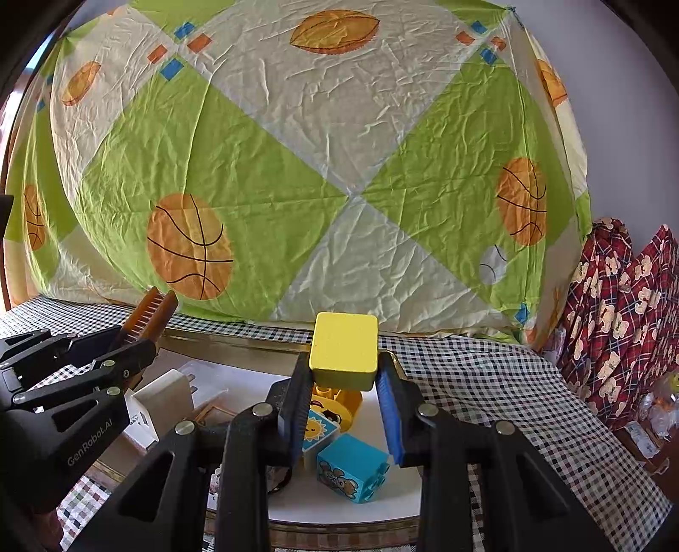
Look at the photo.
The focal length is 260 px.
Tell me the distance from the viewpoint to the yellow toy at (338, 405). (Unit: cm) 19.3 centimetres
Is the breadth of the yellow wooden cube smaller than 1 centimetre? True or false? false
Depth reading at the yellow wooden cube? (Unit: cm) 10.7 centimetres
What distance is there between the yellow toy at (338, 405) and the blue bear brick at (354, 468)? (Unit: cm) 6.0 centimetres
